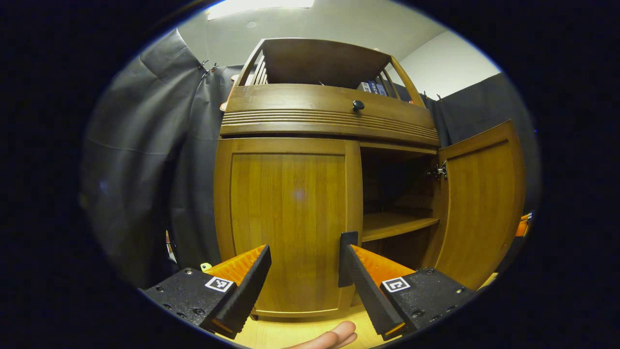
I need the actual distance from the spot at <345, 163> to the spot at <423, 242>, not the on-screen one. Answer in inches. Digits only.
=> 16.1
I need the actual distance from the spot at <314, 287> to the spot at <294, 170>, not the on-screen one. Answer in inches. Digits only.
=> 10.2
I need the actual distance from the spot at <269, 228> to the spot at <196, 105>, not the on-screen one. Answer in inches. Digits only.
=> 31.2
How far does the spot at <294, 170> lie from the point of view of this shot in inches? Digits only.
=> 10.0
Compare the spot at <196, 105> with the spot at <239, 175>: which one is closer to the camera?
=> spot at <239, 175>
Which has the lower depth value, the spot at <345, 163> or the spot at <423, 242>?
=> spot at <345, 163>
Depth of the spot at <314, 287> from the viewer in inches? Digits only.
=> 9.1
